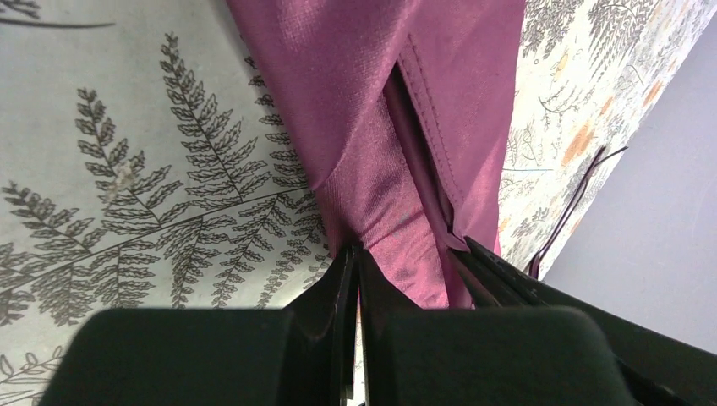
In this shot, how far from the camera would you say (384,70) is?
0.345ft

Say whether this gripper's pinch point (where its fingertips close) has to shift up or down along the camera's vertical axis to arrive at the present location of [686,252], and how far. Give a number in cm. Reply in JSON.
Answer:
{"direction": "down", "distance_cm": 6.0}

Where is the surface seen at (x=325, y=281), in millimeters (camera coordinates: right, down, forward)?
(-10, 21, 104)

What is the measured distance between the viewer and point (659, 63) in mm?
439

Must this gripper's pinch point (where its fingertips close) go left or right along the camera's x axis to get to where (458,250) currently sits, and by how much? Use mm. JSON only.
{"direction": "right", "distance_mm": 52}

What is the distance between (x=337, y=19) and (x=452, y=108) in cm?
6.4

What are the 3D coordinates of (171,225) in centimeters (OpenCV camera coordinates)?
(-4.6, 0.5, 8.8)

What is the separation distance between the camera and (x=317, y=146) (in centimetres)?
10.5

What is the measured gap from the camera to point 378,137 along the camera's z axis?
0.411 feet

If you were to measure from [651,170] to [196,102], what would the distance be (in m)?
0.792

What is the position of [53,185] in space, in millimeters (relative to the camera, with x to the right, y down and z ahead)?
(-57, -4, 67)

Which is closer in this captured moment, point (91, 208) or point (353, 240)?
point (91, 208)

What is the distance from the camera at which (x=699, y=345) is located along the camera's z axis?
24.37 inches

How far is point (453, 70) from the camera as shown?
13.1 centimetres

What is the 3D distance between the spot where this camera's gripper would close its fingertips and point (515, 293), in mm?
68

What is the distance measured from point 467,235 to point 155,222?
144 millimetres

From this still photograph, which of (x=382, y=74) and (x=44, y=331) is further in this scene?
(x=382, y=74)

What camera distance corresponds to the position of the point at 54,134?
6.3cm

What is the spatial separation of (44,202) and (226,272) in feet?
0.165

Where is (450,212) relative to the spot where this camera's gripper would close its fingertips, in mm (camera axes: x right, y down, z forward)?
(44, -16, 19)

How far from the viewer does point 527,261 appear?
1.577ft

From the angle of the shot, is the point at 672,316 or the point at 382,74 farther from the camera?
the point at 672,316

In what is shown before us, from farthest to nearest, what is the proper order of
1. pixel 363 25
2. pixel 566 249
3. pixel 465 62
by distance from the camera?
pixel 566 249 → pixel 465 62 → pixel 363 25

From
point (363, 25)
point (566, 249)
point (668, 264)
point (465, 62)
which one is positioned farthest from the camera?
point (566, 249)

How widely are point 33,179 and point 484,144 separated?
152mm

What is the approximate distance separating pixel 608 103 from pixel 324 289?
382 millimetres

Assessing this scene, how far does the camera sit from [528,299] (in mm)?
144
